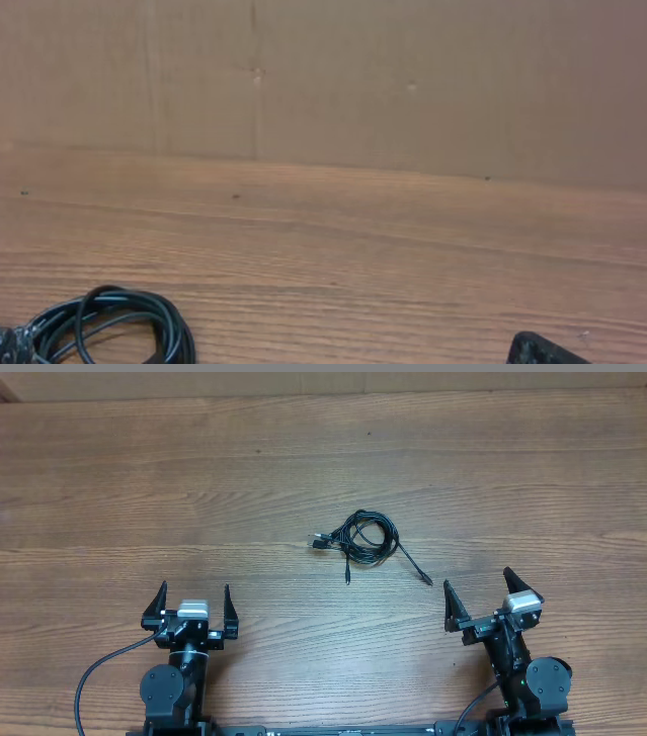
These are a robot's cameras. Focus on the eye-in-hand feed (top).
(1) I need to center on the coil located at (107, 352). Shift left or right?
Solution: Left
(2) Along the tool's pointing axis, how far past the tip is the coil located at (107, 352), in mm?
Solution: 187 millimeters
